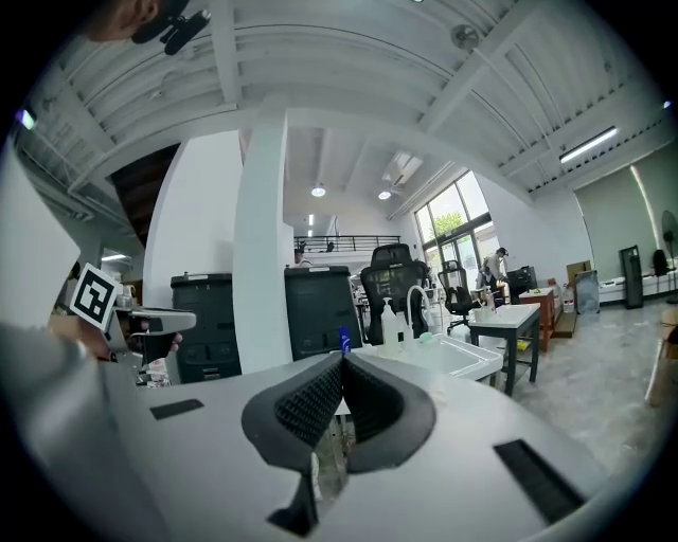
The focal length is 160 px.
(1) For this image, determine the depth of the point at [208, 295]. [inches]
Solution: 33 inches from the camera.
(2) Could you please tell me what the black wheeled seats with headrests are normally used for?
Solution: They are normally used for sitting on, for example while working at a desk.
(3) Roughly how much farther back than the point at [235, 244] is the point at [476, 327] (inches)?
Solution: Close to 15 inches.
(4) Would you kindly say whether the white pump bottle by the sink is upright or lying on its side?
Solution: The white pump bottle is standing upright.
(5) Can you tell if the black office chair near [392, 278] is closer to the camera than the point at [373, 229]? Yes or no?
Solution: yes
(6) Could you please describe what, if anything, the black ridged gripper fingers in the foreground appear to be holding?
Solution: The gripper fingers do not appear to be holding anything, as their tips are together with no clear object gripped between them.
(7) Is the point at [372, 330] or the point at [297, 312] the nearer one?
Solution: The point at [297, 312], it seems.
